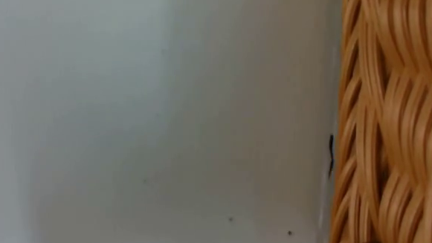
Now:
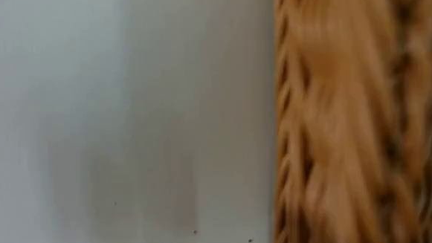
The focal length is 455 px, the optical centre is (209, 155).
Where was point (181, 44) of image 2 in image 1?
[223, 0]
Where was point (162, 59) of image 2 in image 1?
[201, 16]
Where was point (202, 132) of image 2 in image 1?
[239, 105]
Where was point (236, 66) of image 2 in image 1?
[283, 32]
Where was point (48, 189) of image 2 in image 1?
[63, 159]
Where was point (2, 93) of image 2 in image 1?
[16, 41]
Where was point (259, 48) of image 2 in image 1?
[309, 13]
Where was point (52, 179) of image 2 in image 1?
[68, 147]
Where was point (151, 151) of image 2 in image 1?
[181, 123]
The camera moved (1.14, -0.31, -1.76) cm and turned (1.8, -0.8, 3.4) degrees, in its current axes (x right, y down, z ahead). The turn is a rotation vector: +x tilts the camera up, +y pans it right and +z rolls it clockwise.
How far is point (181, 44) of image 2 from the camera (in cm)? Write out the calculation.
Same point in image 1: (223, 0)
Lens distortion: small
Without the rotation = (223, 0) rotated by (-1.8, 0.8, -3.4) degrees = (220, 15)
Disparity in x = 220 - 181 = 39 px
Pixels from centre = 220 - 209 = 11 px
Depth = (focal length * move right - pixels from centre * move ahead) / disparity = (455 * 1.14 - 11 * (-1.76)) / 39 = (518.7 - (-19.36)) / 39 = 538.06 / 39 = 13.8 cm
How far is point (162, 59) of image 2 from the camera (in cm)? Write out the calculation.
Same point in image 1: (201, 16)
Lens distortion: small
Without the rotation = (201, 16) rotated by (-1.8, 0.8, -3.4) degrees = (200, 32)
Disparity in x = 200 - 162 = 38 px
Pixels from centre = 200 - 209 = -9 px
Depth = (focal length * move right - pixels from centre * move ahead) / disparity = (455 * 1.14 - (-9) * (-1.76)) / 38 = (518.7 - 15.84) / 38 = 502.86 / 38 = 13.2 cm
